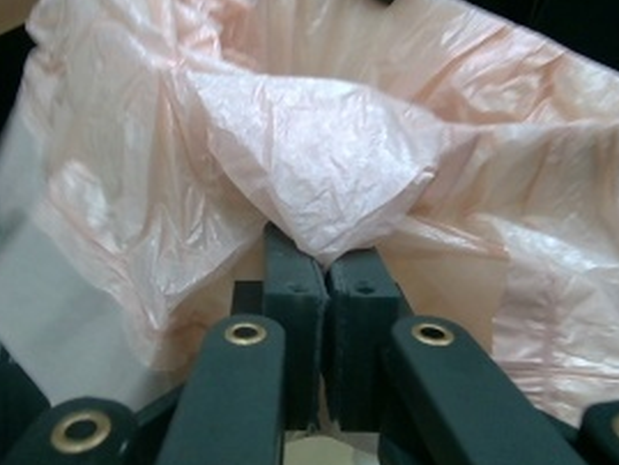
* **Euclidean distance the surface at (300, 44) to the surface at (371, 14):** 0.040 m
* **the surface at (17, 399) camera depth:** 0.434 m
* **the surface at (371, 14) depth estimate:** 0.254 m
